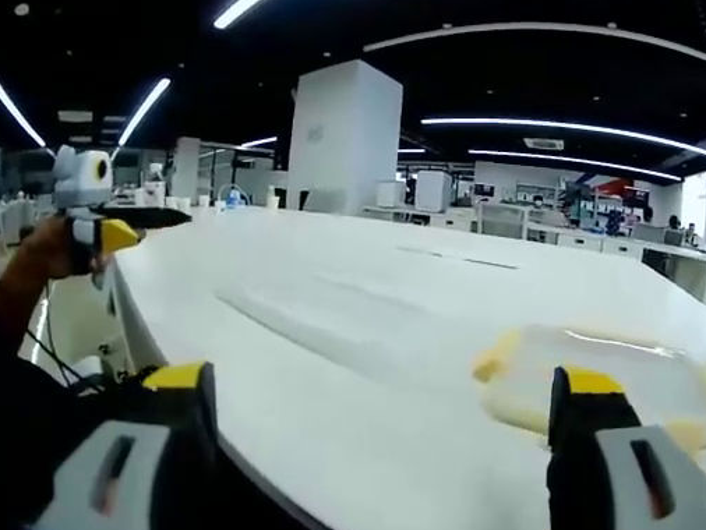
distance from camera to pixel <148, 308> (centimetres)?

25.6 centimetres

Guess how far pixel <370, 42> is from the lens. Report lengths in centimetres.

264.3 centimetres

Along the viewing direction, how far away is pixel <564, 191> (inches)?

168.6 inches

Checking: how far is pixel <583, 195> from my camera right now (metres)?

4.011 metres

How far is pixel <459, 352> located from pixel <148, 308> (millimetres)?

308 millimetres

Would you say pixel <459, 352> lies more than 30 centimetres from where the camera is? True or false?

false

